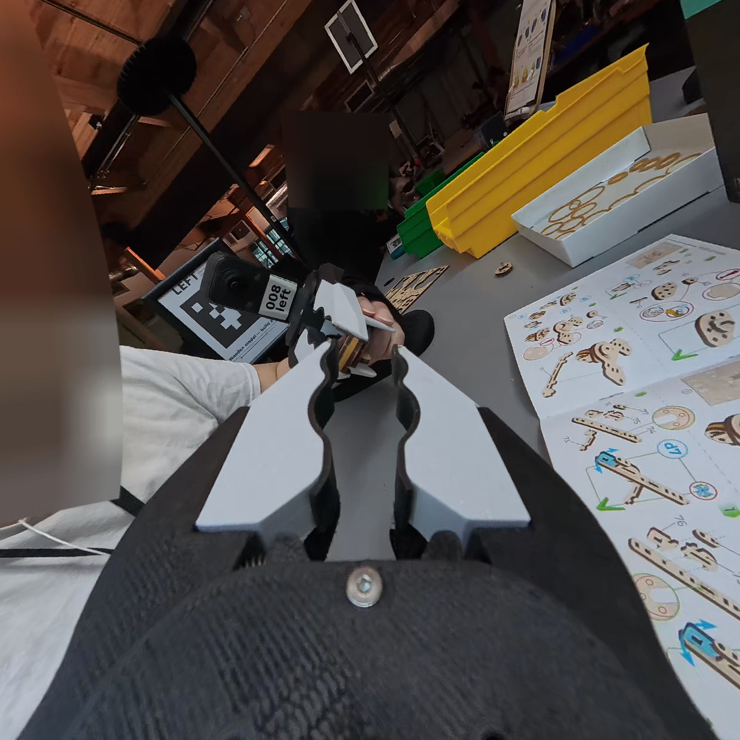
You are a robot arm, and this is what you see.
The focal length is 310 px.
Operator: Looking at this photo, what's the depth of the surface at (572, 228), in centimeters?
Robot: 37.3 cm
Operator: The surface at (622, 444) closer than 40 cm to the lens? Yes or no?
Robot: Yes
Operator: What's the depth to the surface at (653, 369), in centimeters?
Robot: 17.9 cm
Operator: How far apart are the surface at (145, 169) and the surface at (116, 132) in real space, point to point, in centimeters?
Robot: 133.1 cm
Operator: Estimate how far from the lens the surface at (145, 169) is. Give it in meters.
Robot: 4.430 m
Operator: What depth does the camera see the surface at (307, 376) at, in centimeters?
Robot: 10.8 cm
